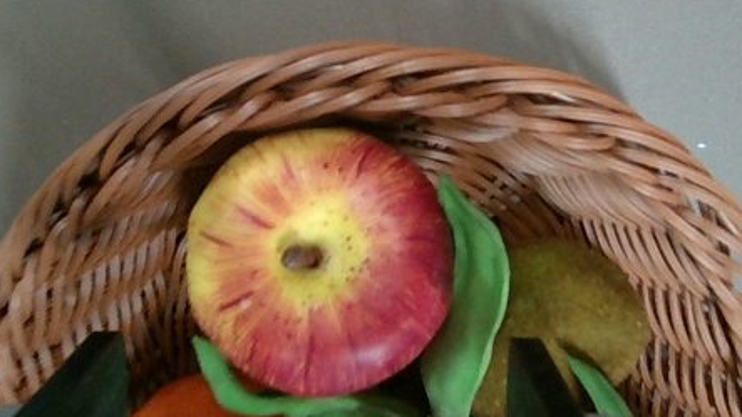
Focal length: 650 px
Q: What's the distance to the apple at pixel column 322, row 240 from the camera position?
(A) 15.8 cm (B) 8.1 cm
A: (A) 15.8 cm
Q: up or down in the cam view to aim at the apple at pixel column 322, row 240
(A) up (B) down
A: (A) up
